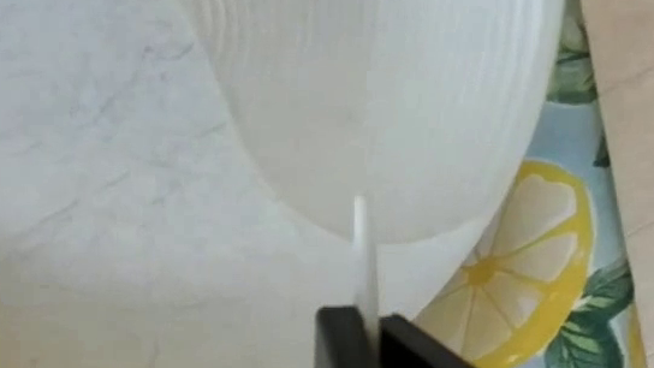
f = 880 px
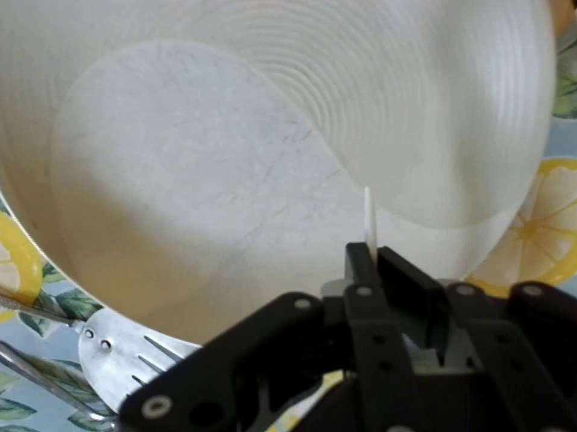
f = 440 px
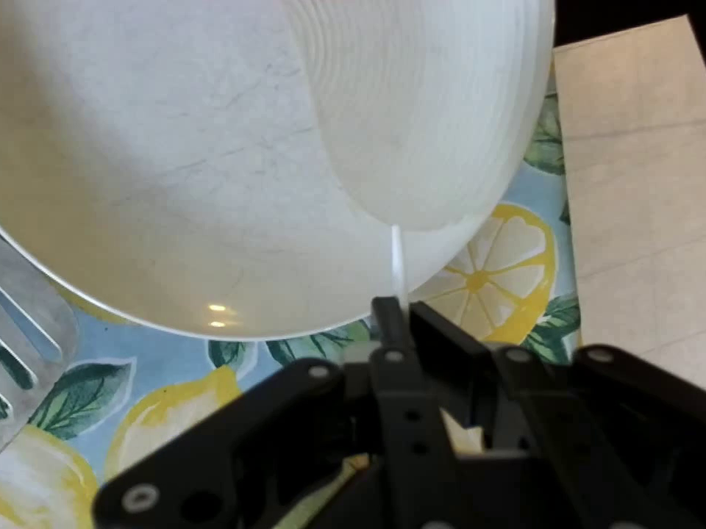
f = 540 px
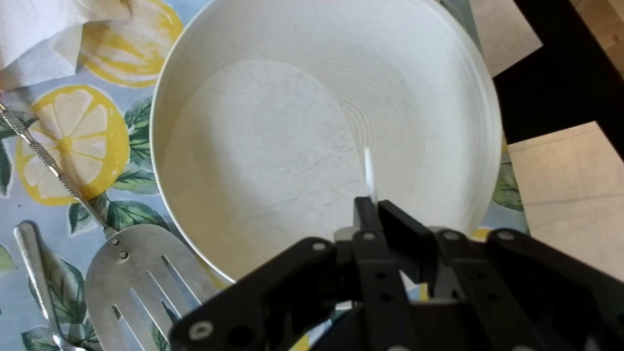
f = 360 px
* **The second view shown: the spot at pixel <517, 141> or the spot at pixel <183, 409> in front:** spot at pixel <183, 409>
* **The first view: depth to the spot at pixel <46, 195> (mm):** 225
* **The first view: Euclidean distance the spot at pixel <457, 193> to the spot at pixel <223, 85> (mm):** 71
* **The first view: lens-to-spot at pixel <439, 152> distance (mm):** 250
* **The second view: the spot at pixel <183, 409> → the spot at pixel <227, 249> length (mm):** 134
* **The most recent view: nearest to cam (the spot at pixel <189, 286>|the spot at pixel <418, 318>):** spot at pixel <418, 318>
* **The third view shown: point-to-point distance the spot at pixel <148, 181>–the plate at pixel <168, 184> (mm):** 7
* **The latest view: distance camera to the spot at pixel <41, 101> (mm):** 245
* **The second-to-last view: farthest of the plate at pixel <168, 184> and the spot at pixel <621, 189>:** spot at pixel <621, 189>
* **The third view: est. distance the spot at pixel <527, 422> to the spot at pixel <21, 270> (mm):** 183
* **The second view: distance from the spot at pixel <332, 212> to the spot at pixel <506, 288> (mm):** 111
